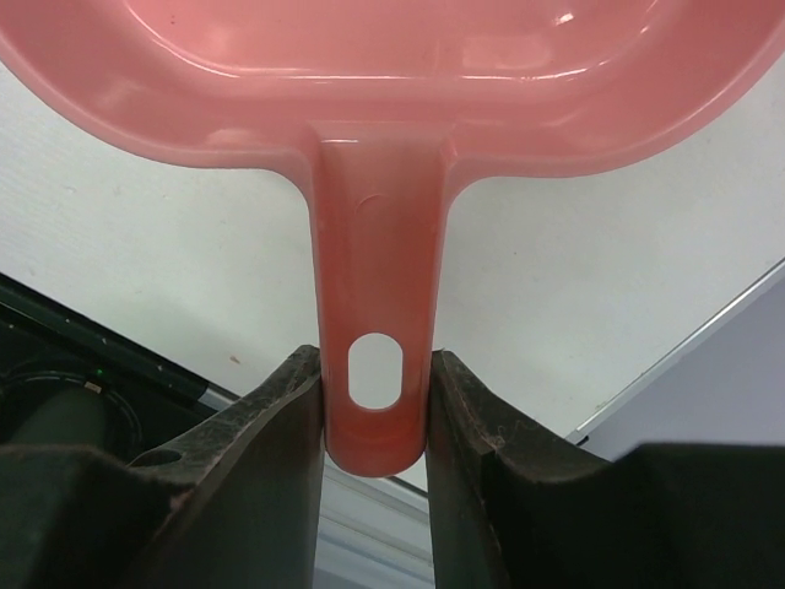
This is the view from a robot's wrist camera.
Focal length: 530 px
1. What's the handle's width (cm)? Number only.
2.4
